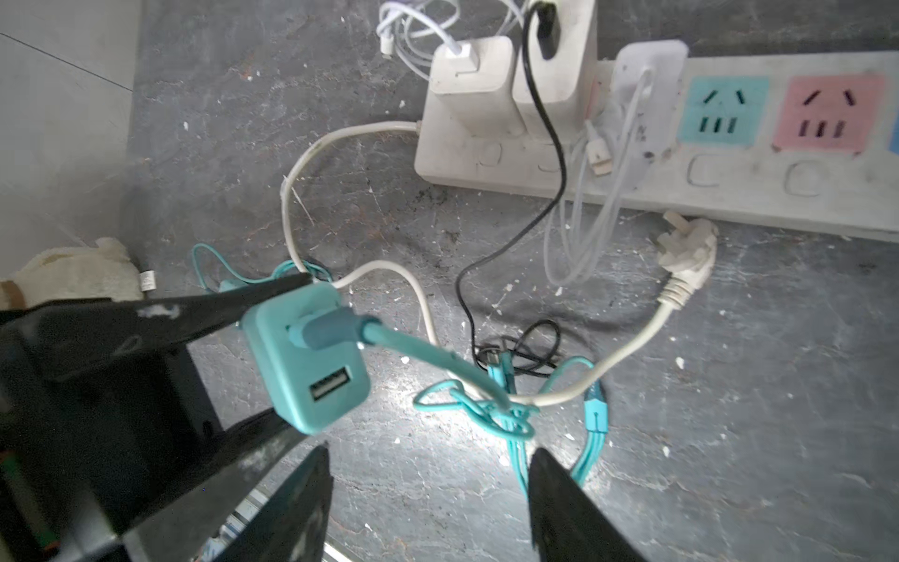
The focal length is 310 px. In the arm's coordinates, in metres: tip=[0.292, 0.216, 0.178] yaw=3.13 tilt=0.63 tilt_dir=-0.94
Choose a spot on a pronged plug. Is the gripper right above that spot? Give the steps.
Pronged plug: pixel (689, 249)
Going straight down, the gripper lands at: (518, 359)
Offset right in the picture ≈ 0.105 m
Offset up in the picture ≈ 0.073 m
Picture right, in the arm's axes = (cos(yaw), sin(yaw)) = (cos(3.13), sin(3.13)) = (-1.000, 0.012)
Picture up, in the arm's axes = (-sin(yaw), cos(yaw)) = (-0.012, -1.000)
Move = offset right × picture right + offset up × picture up = 0.105 × (-1.000, 0.012) + 0.073 × (-0.012, -1.000) = (-0.106, -0.072) m
Target = tip + move = (0.292, 0.216) + (-0.106, -0.072) = (0.186, 0.144) m
Distance to move = √((-0.106)² + (-0.072)²) = 0.128 m
Lined up (within 0.02 m)? 0.128 ≥ 0.02, so no
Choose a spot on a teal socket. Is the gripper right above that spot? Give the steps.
Teal socket: pixel (722, 111)
Going straight down, the gripper lands at: (518, 359)
Offset right in the picture ≈ 0.115 m
Offset up in the picture ≈ 0.142 m
Picture right, in the arm's axes = (cos(yaw), sin(yaw)) = (cos(3.13), sin(3.13)) = (-1.000, 0.012)
Picture up, in the arm's axes = (-sin(yaw), cos(yaw)) = (-0.012, -1.000)
Move = offset right × picture right + offset up × picture up = 0.115 × (-1.000, 0.012) + 0.142 × (-0.012, -1.000) = (-0.117, -0.141) m
Target = tip + move = (0.292, 0.216) + (-0.117, -0.141) = (0.175, 0.075) m
Distance to move = √((-0.117)² + (-0.141)²) = 0.183 m
Lined up (within 0.02 m)? 0.183 ≥ 0.02, so no
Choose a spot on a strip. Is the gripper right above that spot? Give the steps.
Strip: pixel (729, 195)
Going straight down, the gripper lands at: (518, 359)
Offset right in the picture ≈ 0.118 m
Offset up in the picture ≈ 0.098 m
Picture right, in the arm's axes = (cos(yaw), sin(yaw)) = (cos(3.13), sin(3.13)) = (-1.000, 0.012)
Picture up, in the arm's axes = (-sin(yaw), cos(yaw)) = (-0.012, -1.000)
Move = offset right × picture right + offset up × picture up = 0.118 × (-1.000, 0.012) + 0.098 × (-0.012, -1.000) = (-0.119, -0.097) m
Target = tip + move = (0.292, 0.216) + (-0.119, -0.097) = (0.173, 0.119) m
Distance to move = √((-0.119)² + (-0.097)²) = 0.154 m
Lined up (within 0.02 m)? 0.154 ≥ 0.02, so no
